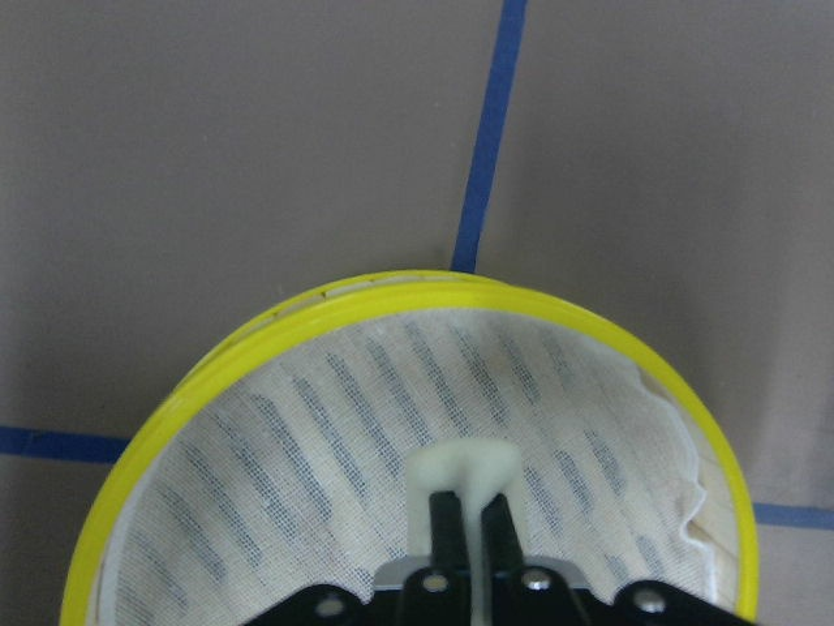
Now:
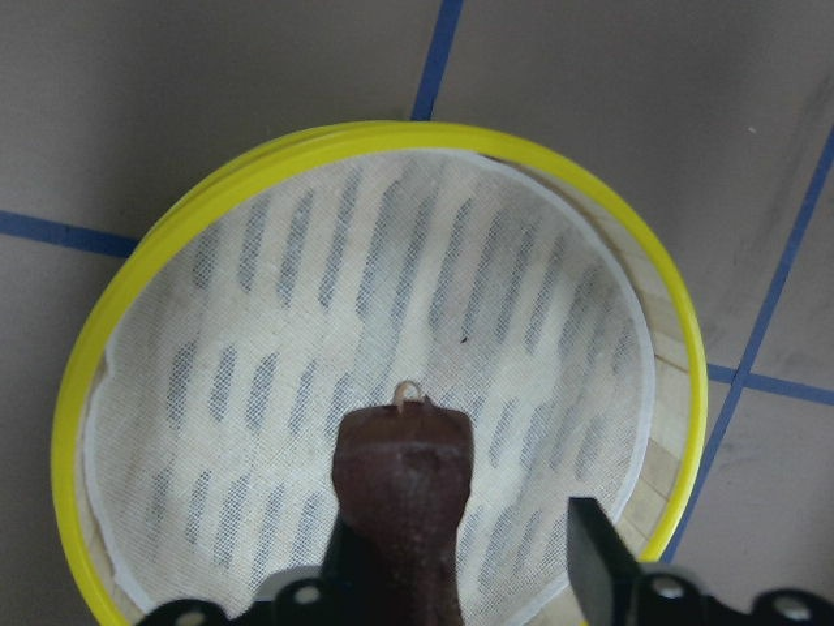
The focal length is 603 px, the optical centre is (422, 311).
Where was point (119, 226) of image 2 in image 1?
[99, 423]
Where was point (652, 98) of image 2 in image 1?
[739, 202]
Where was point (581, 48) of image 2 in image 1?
[649, 154]
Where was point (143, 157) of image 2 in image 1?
[129, 336]
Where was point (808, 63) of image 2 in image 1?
out of view
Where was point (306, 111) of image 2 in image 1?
[326, 261]
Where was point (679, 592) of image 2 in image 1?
on the gripper
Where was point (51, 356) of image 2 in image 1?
[18, 597]
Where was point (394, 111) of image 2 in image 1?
[432, 250]
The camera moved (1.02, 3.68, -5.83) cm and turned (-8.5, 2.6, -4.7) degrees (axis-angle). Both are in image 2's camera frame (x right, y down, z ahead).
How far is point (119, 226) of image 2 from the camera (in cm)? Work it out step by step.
Same point in image 1: (99, 423)
Lens distortion: small
Corrected for the turn = (99, 423) rotated by (8.5, -2.6, 4.7) degrees = (63, 306)
Disparity in y = 306 - 226 = 80 px
Pixels from centre = 306 - 311 = -5 px
Depth = (focal length * move down - pixels from centre * move ahead) / disparity = (603 * 3.68 - (-5) * (-5.83)) / 80 = (2219.04 - 29.15) / 80 = 2189.89 / 80 = 27.4 cm
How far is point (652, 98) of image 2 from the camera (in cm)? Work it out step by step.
Same point in image 1: (739, 202)
Lens distortion: small
Corrected for the turn = (739, 202) rotated by (8.5, -2.6, 4.7) degrees = (727, 136)
Disparity in x = 727 - 652 = 75 px
Pixels from centre = 727 - 422 = 305 px
Depth = (focal length * move right - pixels from centre * move ahead) / disparity = (603 * 1.02 - 305 * (-5.83)) / 75 = (615.06 - (-1778.15)) / 75 = 2393.21 / 75 = 31.9 cm
